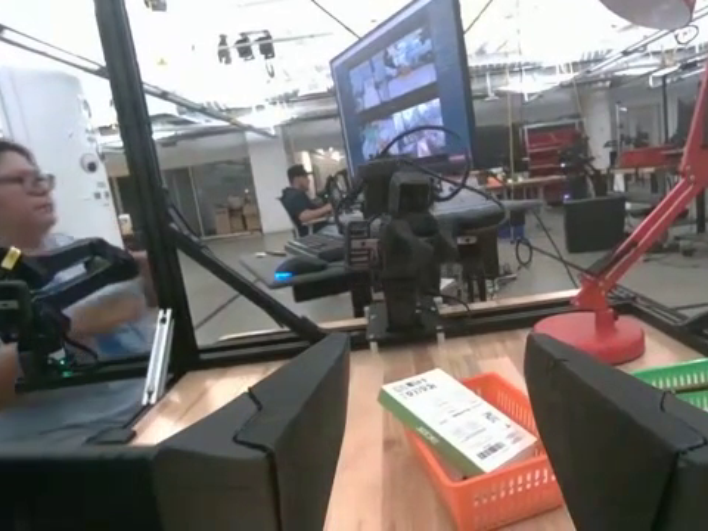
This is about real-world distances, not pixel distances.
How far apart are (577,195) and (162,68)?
13.076 ft

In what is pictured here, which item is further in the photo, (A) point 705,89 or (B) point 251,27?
(B) point 251,27

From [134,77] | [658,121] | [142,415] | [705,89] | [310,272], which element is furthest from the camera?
[658,121]

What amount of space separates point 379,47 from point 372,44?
5.2cm

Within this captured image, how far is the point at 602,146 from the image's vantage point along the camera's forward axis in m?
4.253

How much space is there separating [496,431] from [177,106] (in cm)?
480.2

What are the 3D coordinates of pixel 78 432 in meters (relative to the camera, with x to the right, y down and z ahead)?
(-0.350, 0.214, 0.639)

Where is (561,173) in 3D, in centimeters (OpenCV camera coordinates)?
(194.7, -86.6, 434.2)

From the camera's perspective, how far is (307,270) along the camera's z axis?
1156 mm

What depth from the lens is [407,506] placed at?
39.1 cm

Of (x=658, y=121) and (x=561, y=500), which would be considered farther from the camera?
(x=658, y=121)

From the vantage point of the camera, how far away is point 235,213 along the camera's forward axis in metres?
4.754

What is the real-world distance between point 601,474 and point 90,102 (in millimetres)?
5182

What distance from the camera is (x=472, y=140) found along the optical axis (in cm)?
110.1

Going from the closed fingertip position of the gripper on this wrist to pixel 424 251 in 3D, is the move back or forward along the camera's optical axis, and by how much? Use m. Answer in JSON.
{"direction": "forward", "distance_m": 0.461}

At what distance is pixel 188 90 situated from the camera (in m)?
4.533

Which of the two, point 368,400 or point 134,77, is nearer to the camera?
point 368,400

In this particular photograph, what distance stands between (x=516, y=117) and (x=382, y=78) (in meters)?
3.349

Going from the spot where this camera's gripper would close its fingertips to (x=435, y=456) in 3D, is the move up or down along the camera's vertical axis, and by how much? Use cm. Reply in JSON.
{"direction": "down", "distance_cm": 13.1}

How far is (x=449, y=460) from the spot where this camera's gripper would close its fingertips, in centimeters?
29.0

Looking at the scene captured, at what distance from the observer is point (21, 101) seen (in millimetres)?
4001

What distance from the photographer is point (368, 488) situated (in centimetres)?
42.2

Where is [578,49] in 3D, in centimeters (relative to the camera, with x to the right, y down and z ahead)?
(201.5, -193.7, 412.0)

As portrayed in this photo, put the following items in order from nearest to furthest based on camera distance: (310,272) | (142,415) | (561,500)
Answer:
(561,500) < (142,415) < (310,272)

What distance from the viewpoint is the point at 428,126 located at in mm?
1219

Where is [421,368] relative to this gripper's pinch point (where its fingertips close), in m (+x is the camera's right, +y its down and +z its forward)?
(0.076, 0.125, 0.560)

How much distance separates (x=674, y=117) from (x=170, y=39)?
4.589 m
